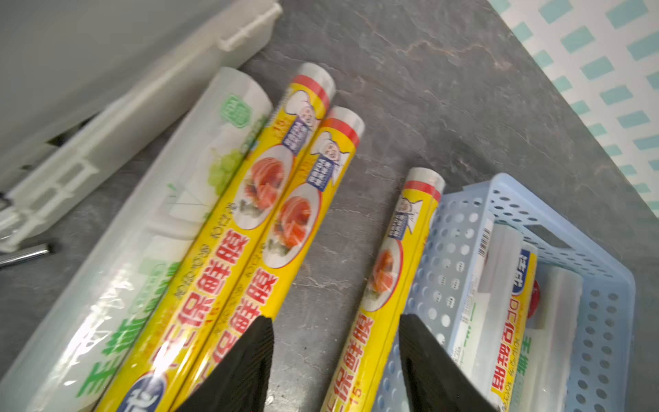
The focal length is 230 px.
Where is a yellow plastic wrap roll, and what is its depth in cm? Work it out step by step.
Position in the image: (149, 379)
Edge pixels: (199, 233), (247, 261)
Span in pixels = √((247 − 199)² + (261 − 233)²) = 56 px
Real span ≈ 3.9 cm
Depth = focal length × real span ÷ span in pixels = 230 × 3.9 ÷ 56 = 16.0 cm
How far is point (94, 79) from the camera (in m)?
0.11
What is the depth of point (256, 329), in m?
0.08
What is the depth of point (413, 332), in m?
0.08
